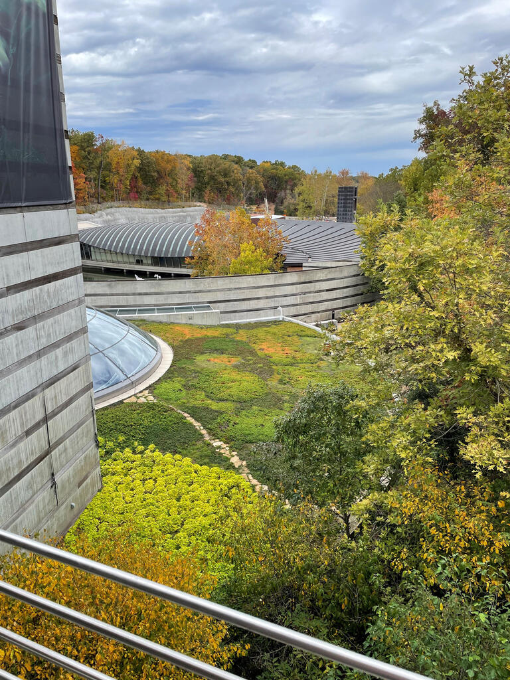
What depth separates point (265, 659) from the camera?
19.6ft

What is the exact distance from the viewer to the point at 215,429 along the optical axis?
15695 mm

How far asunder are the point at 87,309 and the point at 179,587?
59.8ft

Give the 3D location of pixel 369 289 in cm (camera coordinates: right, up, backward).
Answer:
(957, 419, -4112)

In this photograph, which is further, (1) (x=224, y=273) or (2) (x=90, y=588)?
(1) (x=224, y=273)

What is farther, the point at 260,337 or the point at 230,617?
the point at 260,337

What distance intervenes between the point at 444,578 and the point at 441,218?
8052mm

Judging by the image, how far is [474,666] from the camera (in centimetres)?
374

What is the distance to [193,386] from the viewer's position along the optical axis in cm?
1941

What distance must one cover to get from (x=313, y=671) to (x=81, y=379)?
7.33 meters

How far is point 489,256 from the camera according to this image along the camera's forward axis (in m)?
8.10

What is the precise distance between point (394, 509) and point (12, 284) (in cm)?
698

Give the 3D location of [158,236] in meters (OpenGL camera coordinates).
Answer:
(-10.84, 11.66, -55.22)

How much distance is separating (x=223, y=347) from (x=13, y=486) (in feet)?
56.5

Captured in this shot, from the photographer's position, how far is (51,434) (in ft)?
31.0

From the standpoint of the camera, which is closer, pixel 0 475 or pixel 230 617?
pixel 230 617

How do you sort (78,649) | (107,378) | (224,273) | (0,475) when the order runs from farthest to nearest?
(224,273), (107,378), (0,475), (78,649)

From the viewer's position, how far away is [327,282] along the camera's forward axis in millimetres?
38375

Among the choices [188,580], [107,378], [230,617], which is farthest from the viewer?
[107,378]

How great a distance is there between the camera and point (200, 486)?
41.0 feet

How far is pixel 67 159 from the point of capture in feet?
30.5

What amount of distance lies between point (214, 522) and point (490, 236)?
9.30m

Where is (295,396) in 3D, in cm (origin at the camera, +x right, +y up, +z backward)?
(154, -215, -1883)
